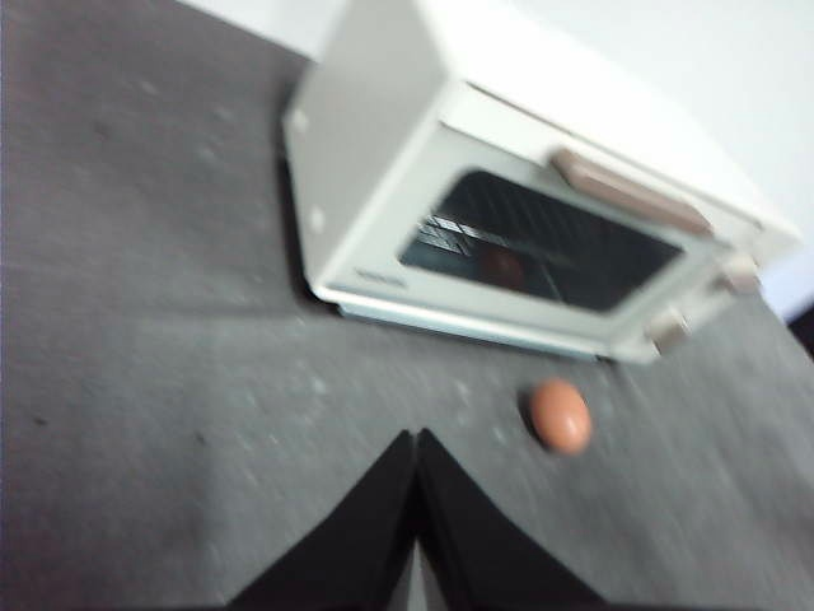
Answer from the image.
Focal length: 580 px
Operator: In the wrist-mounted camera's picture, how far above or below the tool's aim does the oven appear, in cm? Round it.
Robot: 4 centimeters up
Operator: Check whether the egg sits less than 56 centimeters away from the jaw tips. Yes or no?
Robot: yes
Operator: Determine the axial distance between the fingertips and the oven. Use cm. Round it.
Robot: 25 centimeters
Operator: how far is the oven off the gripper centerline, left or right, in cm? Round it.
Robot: 3 centimeters left
